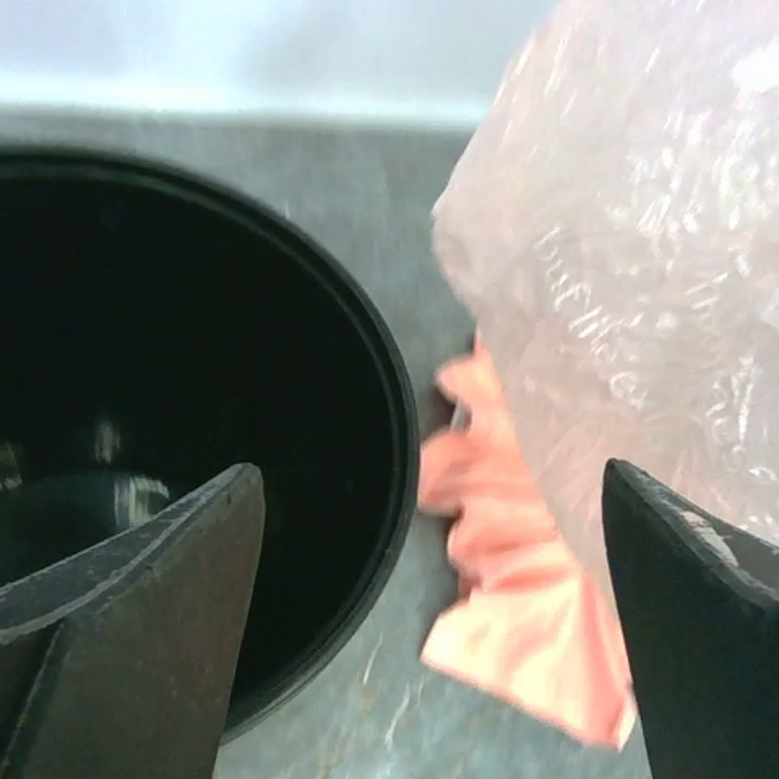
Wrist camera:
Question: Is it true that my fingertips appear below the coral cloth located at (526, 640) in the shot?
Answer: No.

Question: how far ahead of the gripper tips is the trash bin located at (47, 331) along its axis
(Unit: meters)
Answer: Estimated 0.171 m.

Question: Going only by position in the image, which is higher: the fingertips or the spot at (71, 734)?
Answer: In the image, the fingertips appear higher than the spot at (71, 734).

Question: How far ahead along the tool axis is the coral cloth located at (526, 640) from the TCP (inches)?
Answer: Close to 4.6 in.

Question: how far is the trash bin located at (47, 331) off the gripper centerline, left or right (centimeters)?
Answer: For the trash bin located at (47, 331): 19.7 cm left.

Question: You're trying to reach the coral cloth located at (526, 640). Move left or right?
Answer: It's right for the coral cloth located at (526, 640).

